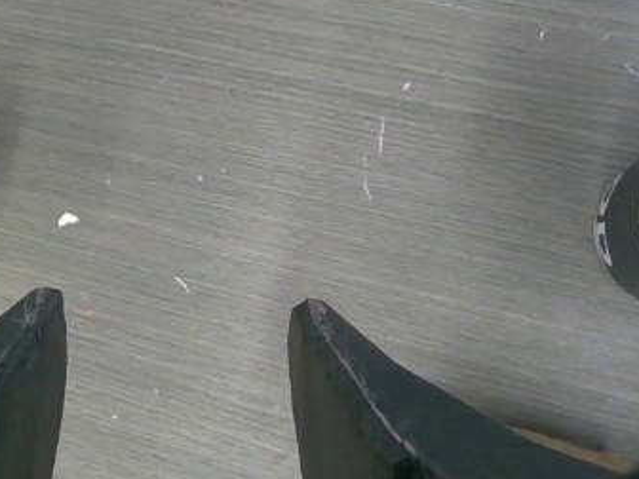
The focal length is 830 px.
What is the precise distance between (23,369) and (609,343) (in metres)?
0.316

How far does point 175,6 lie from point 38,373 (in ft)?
0.989

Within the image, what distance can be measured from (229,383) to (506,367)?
12.3 centimetres

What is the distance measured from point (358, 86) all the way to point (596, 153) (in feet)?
0.350

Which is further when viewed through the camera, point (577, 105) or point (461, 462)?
point (577, 105)

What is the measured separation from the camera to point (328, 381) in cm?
10.8

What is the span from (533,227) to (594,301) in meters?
0.040

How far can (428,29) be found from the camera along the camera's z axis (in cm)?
38.4

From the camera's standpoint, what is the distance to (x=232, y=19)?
387mm

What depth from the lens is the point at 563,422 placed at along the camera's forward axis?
375 mm

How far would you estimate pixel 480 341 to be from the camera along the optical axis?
0.378 metres

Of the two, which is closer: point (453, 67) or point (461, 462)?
point (461, 462)

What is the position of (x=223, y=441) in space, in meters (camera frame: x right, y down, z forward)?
(-0.045, 0.093, 0.380)

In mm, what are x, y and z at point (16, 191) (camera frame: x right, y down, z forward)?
(-149, -24, 388)

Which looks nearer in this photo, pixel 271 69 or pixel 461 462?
pixel 461 462

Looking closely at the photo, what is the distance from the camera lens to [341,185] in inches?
15.06

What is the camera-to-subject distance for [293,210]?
383 millimetres

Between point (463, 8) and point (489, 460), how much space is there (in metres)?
0.332

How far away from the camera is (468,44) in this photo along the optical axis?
0.383m

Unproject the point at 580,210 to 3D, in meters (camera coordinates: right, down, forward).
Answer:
(0.111, -0.013, 0.378)

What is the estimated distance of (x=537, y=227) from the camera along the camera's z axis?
37.9 cm
